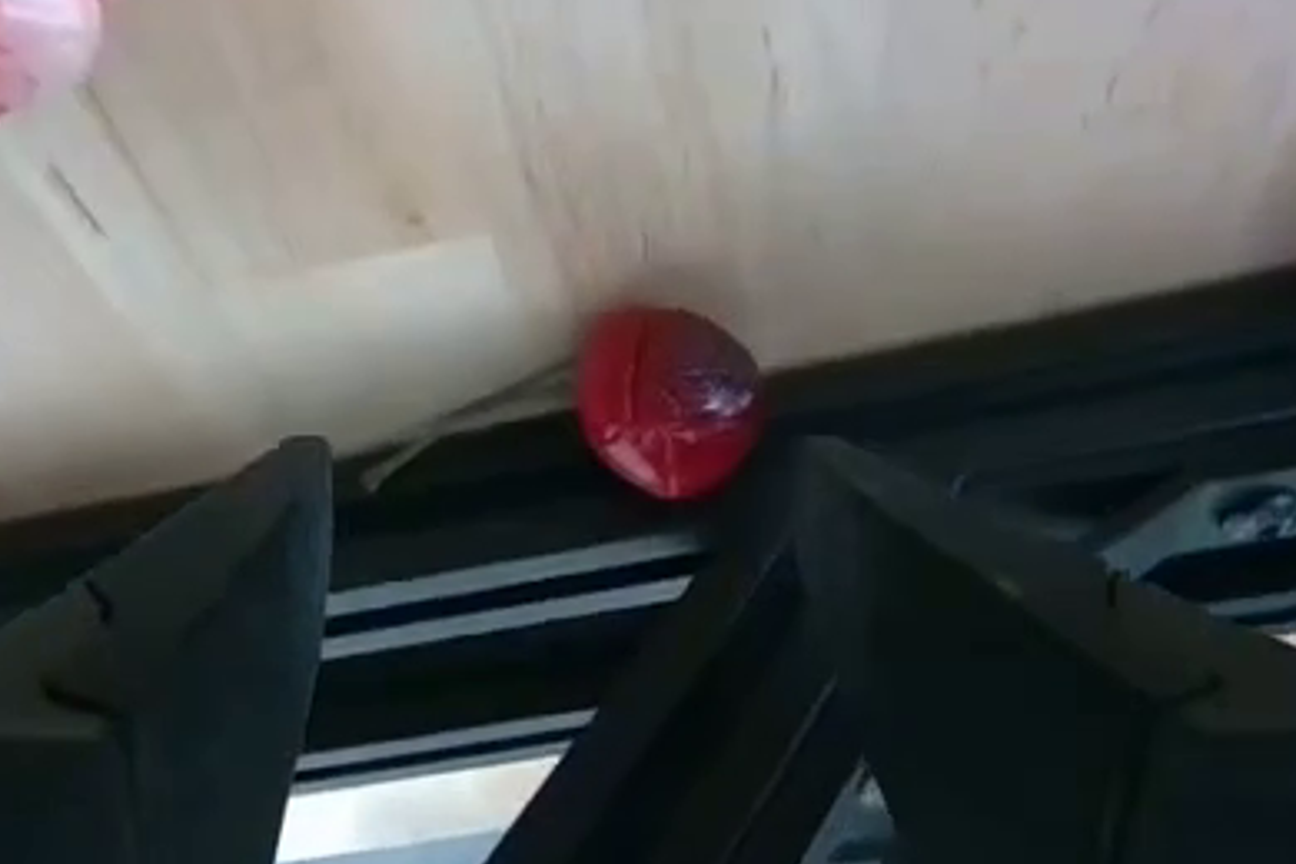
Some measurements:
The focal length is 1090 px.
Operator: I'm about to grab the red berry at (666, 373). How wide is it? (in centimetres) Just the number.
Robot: 2.1
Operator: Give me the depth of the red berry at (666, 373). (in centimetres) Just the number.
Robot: 12.7
